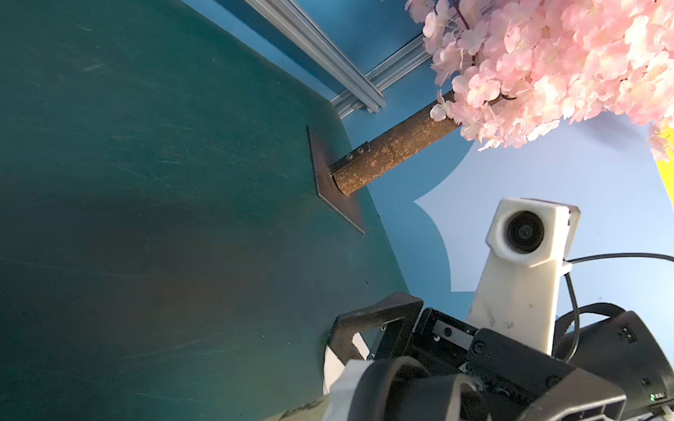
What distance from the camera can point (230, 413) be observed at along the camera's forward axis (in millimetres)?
221

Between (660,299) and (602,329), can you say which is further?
(660,299)

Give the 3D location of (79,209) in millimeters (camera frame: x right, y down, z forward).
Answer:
(-144, 1, 202)

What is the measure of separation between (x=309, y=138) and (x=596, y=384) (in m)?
0.427

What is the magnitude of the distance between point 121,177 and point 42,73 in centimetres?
6.3

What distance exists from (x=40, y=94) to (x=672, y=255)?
84.4 cm

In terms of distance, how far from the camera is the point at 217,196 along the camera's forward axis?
0.973ft

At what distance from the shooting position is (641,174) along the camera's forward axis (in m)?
0.567

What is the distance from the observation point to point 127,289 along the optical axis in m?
0.203

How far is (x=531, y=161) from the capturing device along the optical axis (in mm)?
634

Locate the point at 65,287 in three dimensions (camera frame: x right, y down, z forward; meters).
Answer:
(-0.138, 0.038, 0.178)

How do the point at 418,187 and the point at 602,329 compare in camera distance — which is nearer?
the point at 602,329

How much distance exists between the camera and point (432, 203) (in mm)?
708

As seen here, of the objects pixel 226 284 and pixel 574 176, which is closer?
pixel 226 284

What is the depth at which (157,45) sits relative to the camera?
0.311 metres

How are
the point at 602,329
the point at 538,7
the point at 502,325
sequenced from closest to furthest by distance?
the point at 502,325 → the point at 602,329 → the point at 538,7

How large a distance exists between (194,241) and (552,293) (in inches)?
9.31

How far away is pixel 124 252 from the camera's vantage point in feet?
0.692

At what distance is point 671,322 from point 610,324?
23.03 inches

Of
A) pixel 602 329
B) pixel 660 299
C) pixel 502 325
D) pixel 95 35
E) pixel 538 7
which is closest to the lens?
pixel 502 325

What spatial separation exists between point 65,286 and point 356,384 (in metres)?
0.173

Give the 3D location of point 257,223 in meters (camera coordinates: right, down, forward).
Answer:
(-0.075, 0.014, 0.326)

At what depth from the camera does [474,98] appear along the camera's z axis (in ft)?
1.449
